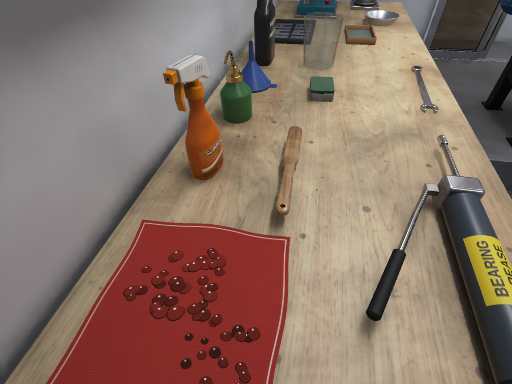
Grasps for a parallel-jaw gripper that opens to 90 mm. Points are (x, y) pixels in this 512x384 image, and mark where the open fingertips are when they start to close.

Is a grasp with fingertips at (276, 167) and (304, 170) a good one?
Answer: Yes

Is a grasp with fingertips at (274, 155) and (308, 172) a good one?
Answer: Yes

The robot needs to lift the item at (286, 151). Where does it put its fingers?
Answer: [[277, 172], [301, 174]]

